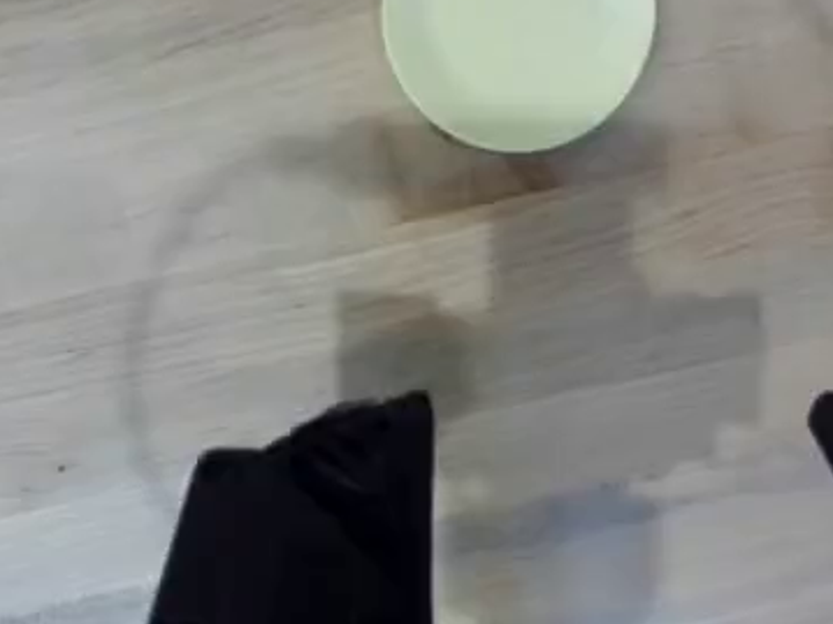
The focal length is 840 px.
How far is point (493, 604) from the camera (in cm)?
40.1
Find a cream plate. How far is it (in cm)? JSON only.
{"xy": [518, 31], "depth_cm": 36.1}
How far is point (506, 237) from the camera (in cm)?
37.6
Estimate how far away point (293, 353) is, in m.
0.383
